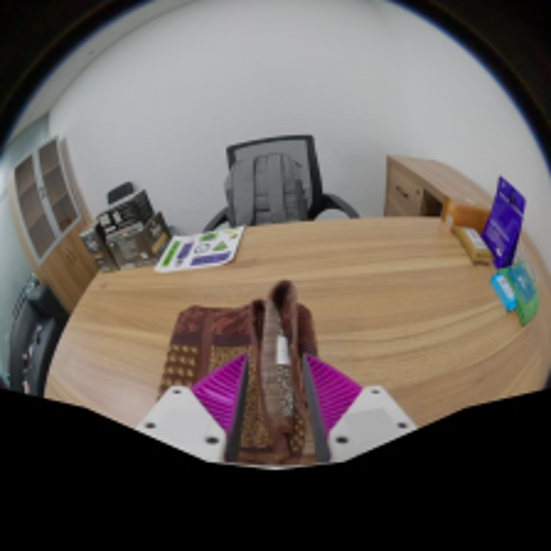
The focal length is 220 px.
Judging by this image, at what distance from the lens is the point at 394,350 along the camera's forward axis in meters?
0.224

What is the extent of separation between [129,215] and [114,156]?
1.667m

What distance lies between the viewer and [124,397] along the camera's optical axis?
212mm

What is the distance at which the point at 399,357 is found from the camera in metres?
0.214

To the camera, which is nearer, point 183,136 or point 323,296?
point 323,296

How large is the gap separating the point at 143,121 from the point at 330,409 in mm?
1918

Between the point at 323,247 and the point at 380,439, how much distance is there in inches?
14.25

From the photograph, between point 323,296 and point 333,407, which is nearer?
point 333,407

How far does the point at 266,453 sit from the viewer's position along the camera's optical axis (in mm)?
146

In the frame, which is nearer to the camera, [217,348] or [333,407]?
[333,407]

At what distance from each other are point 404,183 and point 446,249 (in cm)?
69.0

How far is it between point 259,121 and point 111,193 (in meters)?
1.401

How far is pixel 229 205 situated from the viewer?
0.849m

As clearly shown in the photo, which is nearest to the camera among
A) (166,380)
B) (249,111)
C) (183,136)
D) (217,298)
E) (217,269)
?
(166,380)

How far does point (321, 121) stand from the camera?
1155 millimetres

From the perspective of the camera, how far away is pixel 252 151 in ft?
2.862

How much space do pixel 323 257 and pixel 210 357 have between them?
253mm

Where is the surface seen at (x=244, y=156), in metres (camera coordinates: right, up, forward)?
(-0.143, 0.546, 0.879)

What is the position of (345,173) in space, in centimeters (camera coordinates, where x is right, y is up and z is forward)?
(50.7, 73.7, 138.7)

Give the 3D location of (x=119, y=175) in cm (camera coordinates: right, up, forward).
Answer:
(-138.7, 87.6, 136.0)

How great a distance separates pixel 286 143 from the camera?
0.853 metres

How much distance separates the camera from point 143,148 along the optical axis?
48.77 inches

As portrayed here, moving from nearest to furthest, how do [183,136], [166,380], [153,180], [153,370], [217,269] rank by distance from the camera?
1. [166,380]
2. [153,370]
3. [217,269]
4. [183,136]
5. [153,180]
